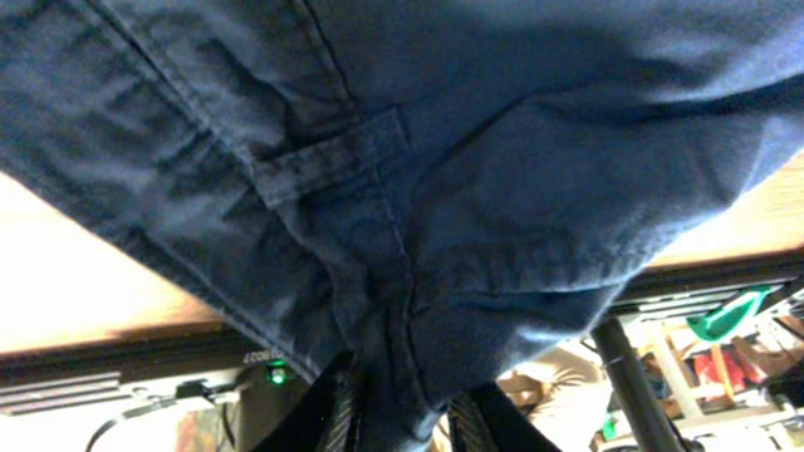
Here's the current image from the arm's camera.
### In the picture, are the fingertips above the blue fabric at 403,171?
no

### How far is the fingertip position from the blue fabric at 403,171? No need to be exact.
8 centimeters

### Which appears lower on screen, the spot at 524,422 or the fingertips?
the spot at 524,422

